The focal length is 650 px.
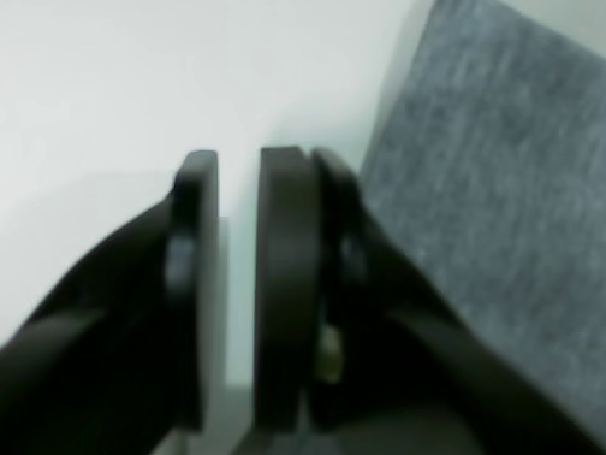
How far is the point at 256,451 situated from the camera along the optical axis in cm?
14.4

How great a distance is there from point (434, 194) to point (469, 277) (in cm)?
2.1

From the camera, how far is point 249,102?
0.516 feet

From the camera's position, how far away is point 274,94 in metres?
0.159

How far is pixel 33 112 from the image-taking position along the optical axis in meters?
0.144

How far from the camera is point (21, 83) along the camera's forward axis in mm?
144

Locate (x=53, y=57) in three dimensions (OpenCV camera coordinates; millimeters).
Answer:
(-58, -39, 147)

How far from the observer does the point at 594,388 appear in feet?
0.537

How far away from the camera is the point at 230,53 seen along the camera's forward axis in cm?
15.8

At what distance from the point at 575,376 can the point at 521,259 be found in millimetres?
32

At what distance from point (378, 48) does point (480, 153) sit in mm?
37

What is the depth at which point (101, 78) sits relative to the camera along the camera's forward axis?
149mm

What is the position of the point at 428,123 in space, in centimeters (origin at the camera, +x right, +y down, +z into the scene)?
(3.0, -2.5, 15.9)

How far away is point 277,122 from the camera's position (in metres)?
0.158

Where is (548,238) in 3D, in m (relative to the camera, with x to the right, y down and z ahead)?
(0.060, 0.003, 0.163)
